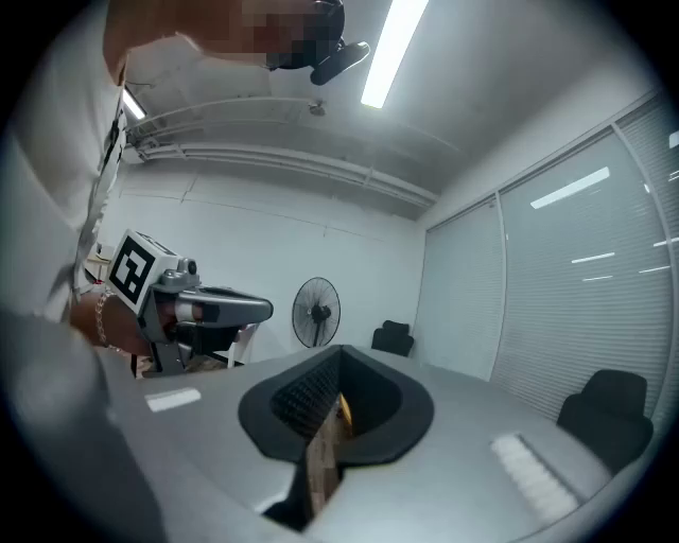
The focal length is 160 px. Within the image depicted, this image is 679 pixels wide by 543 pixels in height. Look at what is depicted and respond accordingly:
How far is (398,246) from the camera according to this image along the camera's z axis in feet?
7.307

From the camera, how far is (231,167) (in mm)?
2083

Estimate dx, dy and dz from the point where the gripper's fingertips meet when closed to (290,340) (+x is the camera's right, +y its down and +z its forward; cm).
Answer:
(-65.0, 87.6, 178.8)

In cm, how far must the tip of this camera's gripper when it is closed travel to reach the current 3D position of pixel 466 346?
152.0

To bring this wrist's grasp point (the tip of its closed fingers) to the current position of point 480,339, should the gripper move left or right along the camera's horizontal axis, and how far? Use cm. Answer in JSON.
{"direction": "right", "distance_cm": 106.6}

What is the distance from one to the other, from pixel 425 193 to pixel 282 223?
1920mm

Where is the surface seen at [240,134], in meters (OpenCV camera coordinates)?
(-1.623, -2.153, 1.860)

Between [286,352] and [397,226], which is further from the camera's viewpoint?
[397,226]

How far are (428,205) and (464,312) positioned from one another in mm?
1488

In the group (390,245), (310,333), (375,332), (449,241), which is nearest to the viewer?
(449,241)

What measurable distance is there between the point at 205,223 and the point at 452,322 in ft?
11.066

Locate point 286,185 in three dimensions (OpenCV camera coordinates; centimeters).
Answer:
(-81.0, -123.6, 215.5)

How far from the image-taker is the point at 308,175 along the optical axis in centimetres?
221.6

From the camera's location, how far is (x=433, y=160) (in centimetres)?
185.0

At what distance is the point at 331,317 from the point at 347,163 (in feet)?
6.087

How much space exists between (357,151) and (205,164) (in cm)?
265.6

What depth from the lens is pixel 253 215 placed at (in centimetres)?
204.1

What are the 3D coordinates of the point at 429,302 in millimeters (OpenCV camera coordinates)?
(1003, 396, 1687)

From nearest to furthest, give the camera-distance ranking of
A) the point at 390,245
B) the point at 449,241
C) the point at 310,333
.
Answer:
the point at 449,241 < the point at 310,333 < the point at 390,245

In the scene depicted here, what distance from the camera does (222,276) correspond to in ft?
6.204

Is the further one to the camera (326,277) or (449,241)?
(326,277)

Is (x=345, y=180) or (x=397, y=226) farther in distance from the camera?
(x=397, y=226)

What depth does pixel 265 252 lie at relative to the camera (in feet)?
6.574

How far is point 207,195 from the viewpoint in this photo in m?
1.993

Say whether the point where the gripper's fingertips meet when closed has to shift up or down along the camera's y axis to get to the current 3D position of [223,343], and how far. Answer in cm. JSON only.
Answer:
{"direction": "down", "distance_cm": 4.6}

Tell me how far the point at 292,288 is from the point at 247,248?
0.830 m

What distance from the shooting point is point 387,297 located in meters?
2.113
